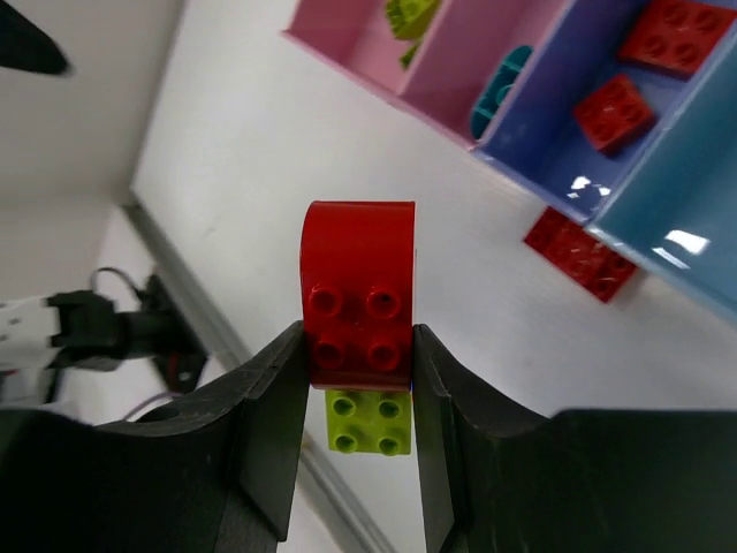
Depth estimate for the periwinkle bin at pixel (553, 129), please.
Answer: roughly 10.8 inches
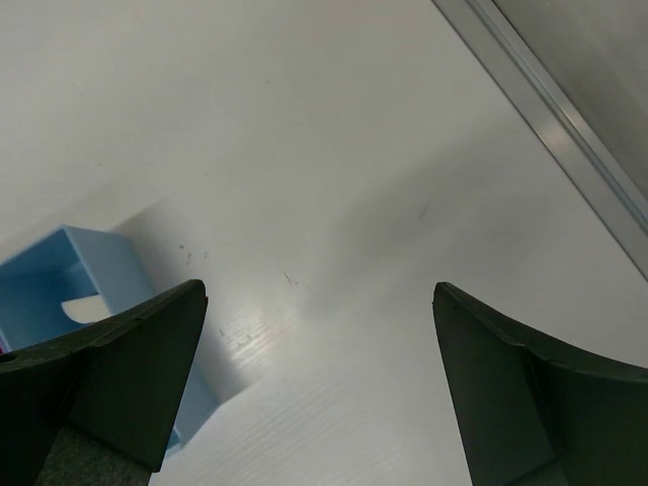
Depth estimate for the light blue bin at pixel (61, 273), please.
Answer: roughly 12.9 inches
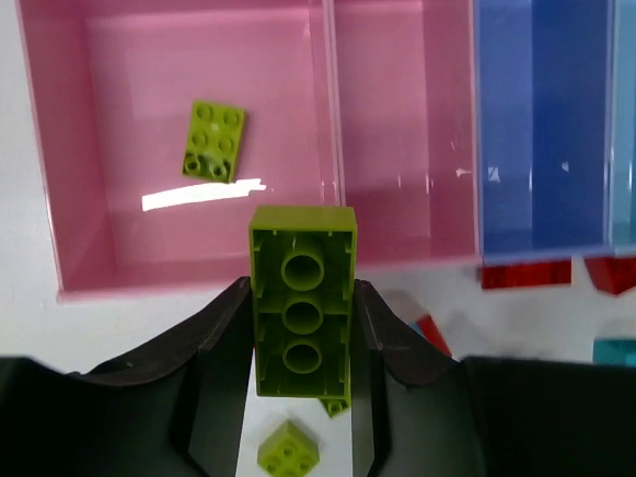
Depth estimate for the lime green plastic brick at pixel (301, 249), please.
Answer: roughly 5.0 inches
